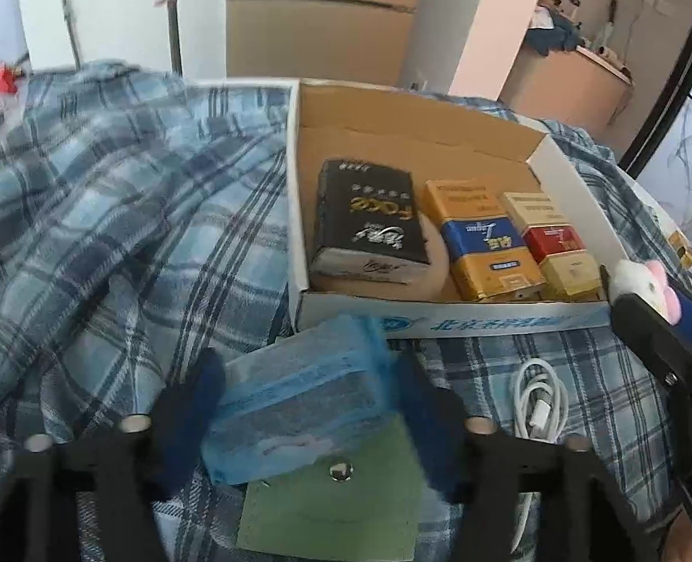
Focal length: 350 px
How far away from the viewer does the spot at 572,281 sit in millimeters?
about 193 mm
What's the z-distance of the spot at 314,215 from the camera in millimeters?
about 183 mm
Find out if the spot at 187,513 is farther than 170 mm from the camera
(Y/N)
N
